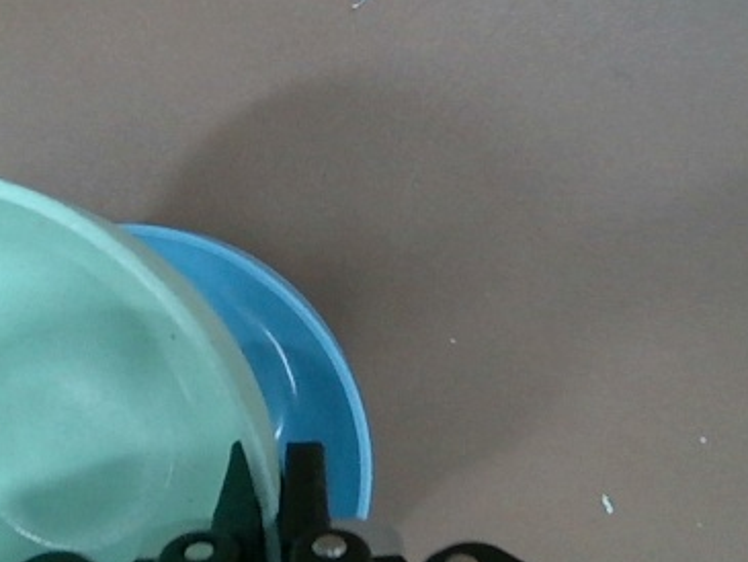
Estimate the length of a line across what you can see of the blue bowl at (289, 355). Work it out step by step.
True span ≈ 8.8 cm
Opposite edges: (198, 236), (371, 490)
Span in pixels = √((371 − 198)² + (490 − 236)²) = 307 px
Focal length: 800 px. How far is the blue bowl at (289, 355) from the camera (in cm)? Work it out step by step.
Distance from the camera = focal length × true span ÷ span in pixels = 800 × 8.8 ÷ 307 = 22.9 cm
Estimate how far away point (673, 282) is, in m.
0.249
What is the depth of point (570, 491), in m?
0.260
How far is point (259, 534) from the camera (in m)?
0.130
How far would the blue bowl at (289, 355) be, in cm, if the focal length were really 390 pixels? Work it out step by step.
Distance from the camera = focal length × true span ÷ span in pixels = 390 × 8.8 ÷ 307 = 11.2 cm
